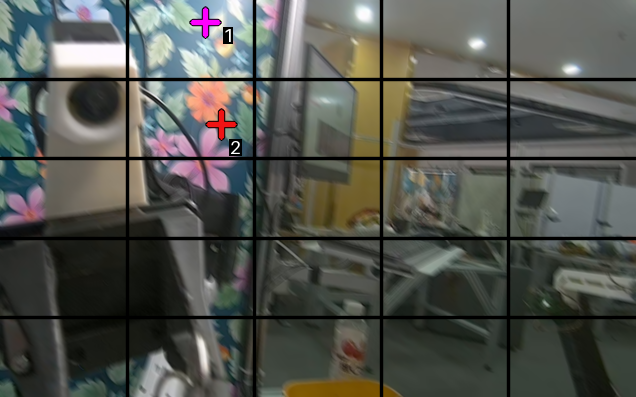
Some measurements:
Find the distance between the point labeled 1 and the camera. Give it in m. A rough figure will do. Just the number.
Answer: 0.70
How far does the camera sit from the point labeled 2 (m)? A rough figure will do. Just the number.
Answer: 0.74
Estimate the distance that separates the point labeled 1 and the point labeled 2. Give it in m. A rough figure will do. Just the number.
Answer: 0.19
